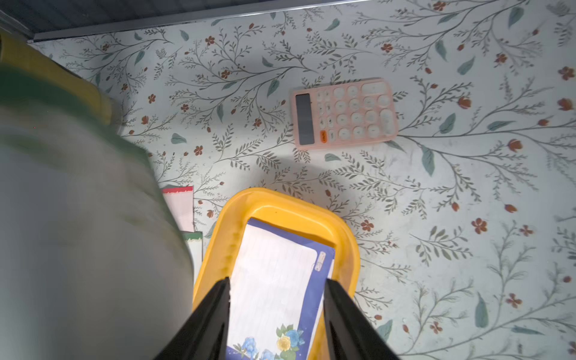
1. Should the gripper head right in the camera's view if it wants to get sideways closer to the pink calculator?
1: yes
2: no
1
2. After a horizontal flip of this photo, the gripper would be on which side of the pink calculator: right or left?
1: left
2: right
2
